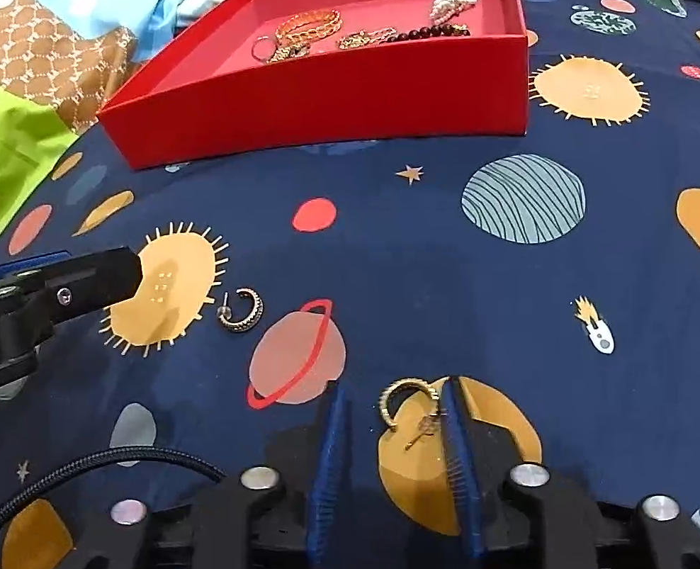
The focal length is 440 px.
- Need depth of the spot at 86,137 from the camera.
- 34.6 centimetres or so.
- Need depth of the spot at 497,390 from the camera.
- 12.1 centimetres or so.
- Need depth of the spot at 131,316 from the camera.
- 18.2 centimetres or so.
- Need depth of the spot at 554,49 from the camera.
- 22.4 centimetres or so.
- Need depth of the spot at 441,285 from the camera.
- 14.8 centimetres or so.
- Need depth of the spot at 512,353 from the camera.
- 12.6 centimetres or so.
- Is distance camera to the spot at 425,382 smaller than 26 centimetres? (yes/no)
- Yes
